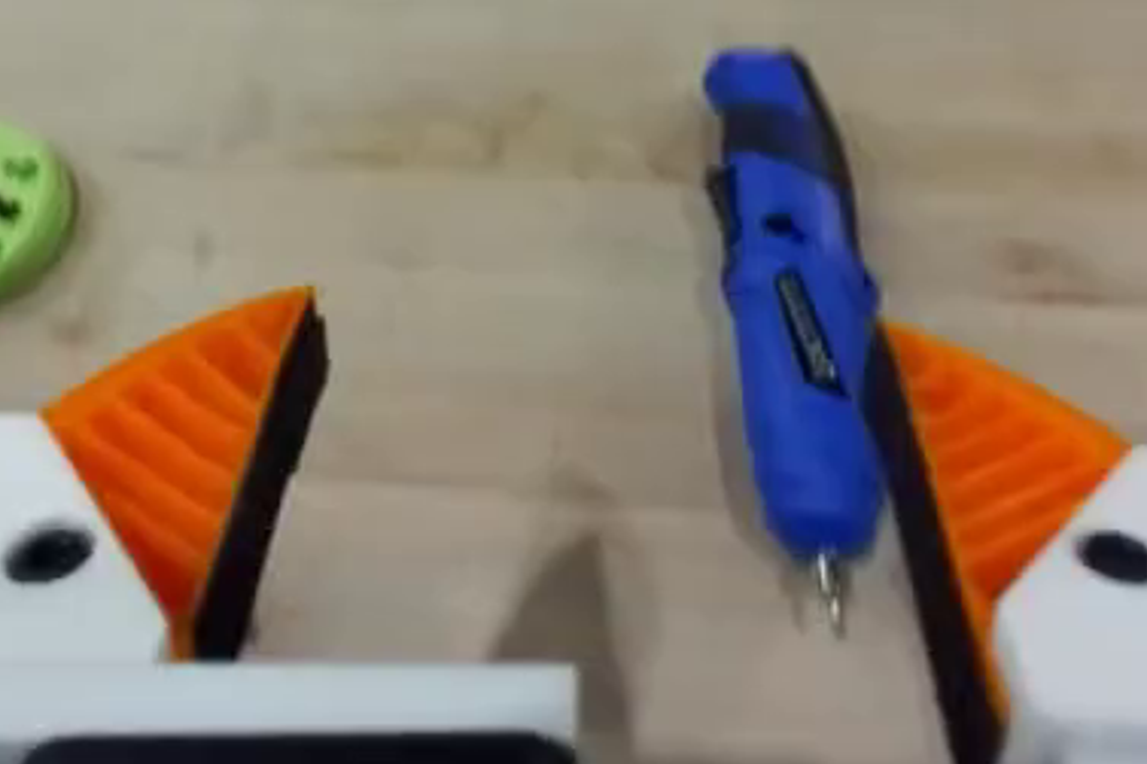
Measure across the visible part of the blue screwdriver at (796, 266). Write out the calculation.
Real size: about 20.8 cm
Endpoints: (762, 51), (848, 595)
Apparent size = sqrt((848 - 762)^2 + (595 - 51)^2) = 551 px
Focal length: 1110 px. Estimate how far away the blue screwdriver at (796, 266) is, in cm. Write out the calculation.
Depth = focal length * real size / apparent size = 1110 * 20.8 / 551 = 41.9 cm
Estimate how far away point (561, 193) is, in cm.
46.2
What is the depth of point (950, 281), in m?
0.430
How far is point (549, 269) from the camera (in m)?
0.446
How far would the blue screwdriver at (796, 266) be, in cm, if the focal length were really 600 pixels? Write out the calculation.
Depth = focal length * real size / apparent size = 600 * 20.8 / 551 = 22.6 cm
